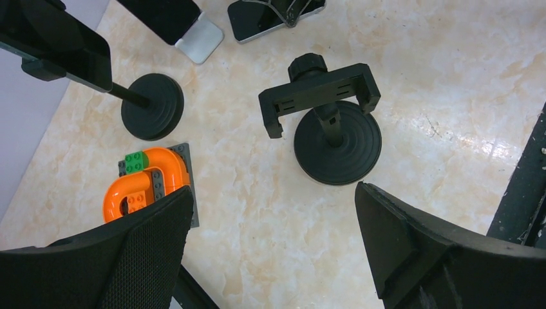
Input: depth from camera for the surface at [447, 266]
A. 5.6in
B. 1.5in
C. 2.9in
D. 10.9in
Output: C
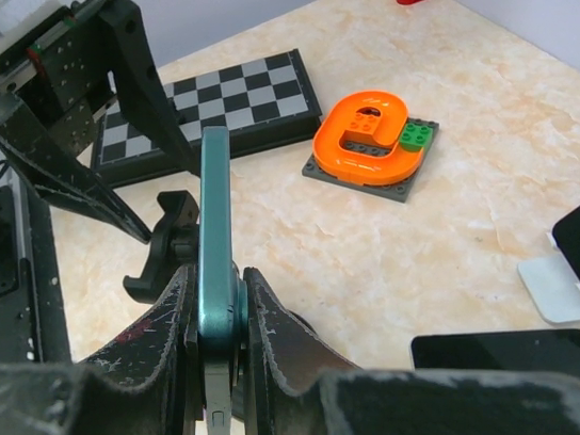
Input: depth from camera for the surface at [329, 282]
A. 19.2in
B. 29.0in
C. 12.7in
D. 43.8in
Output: A
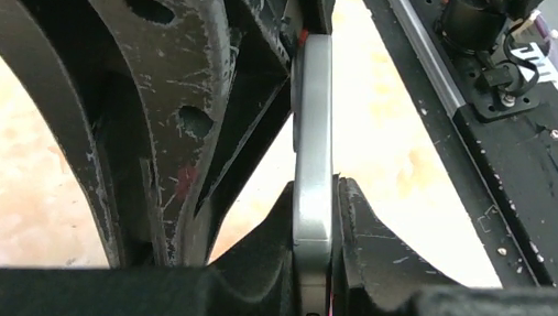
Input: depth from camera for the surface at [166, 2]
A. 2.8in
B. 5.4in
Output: A
